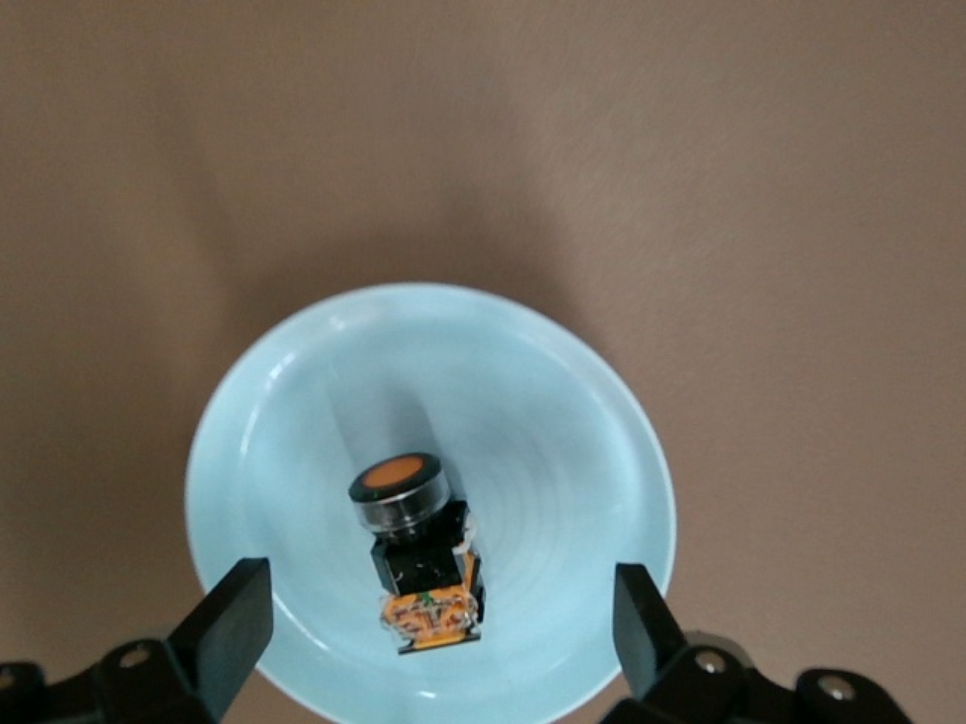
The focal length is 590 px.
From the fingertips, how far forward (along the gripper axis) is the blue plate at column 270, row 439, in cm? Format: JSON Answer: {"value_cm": 6.9}
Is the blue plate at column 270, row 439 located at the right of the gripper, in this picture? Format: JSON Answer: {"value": false}
